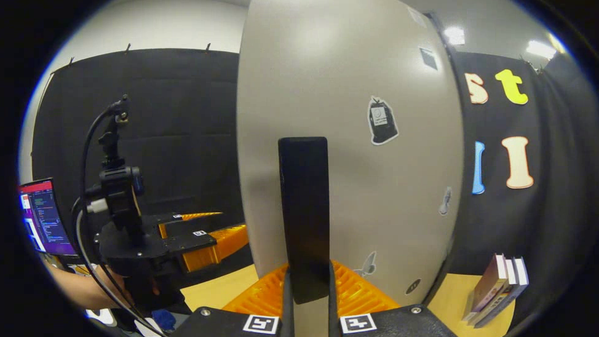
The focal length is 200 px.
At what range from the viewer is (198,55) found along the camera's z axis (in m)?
0.78

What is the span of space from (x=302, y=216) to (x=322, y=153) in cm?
4.2

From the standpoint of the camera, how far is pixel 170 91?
0.72 metres

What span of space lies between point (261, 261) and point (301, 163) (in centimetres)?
8.1

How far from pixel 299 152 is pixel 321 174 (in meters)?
0.02

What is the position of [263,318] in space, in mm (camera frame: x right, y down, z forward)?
(-16, 71, 58)

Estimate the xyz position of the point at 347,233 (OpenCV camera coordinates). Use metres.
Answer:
(0.039, 0.060, 0.148)

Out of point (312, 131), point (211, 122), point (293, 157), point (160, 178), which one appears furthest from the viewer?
point (211, 122)

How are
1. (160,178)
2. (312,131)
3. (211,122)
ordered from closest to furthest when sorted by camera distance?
(312,131) < (160,178) < (211,122)

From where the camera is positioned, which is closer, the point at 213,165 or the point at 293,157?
the point at 293,157

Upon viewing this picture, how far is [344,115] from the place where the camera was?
0.14 m

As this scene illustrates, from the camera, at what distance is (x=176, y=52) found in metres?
0.70

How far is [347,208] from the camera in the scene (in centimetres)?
14.5

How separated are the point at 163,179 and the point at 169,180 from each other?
0.093 feet

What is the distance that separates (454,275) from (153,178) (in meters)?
1.36

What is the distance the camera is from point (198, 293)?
0.58 meters

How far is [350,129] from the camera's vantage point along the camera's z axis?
14.1cm

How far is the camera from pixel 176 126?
75.3cm

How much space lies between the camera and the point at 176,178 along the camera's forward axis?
76.2 cm

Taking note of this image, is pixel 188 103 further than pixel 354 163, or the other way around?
pixel 188 103

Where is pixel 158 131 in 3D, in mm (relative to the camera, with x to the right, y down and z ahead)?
(-635, -192, 708)

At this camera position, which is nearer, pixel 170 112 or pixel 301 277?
pixel 301 277

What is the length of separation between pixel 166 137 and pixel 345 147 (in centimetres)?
87.6
